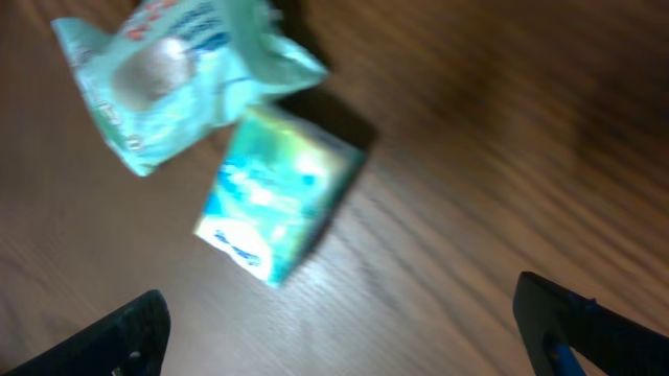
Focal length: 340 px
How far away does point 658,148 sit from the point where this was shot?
roughly 122 mm
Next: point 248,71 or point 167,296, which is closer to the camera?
point 248,71
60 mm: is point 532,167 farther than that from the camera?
yes
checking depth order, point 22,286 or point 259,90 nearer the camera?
point 259,90
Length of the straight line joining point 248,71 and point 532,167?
roughly 123 mm
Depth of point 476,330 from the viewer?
roughly 158 mm
